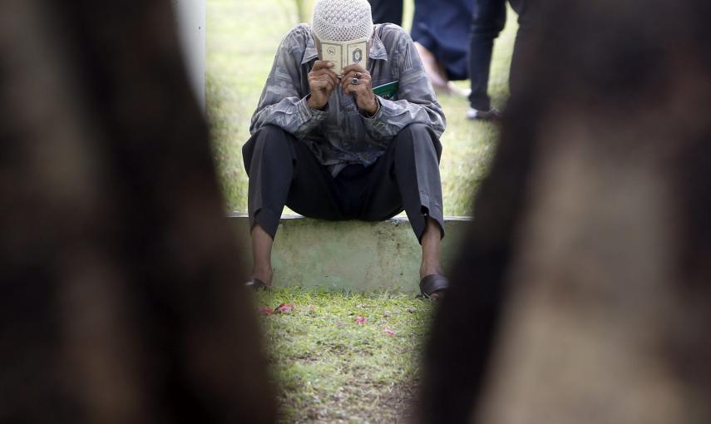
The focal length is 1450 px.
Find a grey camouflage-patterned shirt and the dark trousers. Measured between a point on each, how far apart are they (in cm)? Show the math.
Grey camouflage-patterned shirt: pixel (343, 110), depth ≈ 436.7 cm
Dark trousers: pixel (350, 187), depth ≈ 437.0 cm
Gap in the image plane ≈ 23.3 cm
Depth gap = 437.0 - 436.7 = 0.3 cm
Distance = sqrt(gap in the image plane^2 + depth gap^2) = sqrt(23.3^2 + 0.3^2) = 23.3 cm
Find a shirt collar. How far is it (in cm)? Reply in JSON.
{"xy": [372, 55], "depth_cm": 437.3}
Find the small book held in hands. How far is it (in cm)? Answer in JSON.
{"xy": [344, 53], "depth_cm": 415.3}
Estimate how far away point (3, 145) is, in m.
2.01
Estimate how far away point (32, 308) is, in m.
2.03
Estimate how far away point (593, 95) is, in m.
2.04
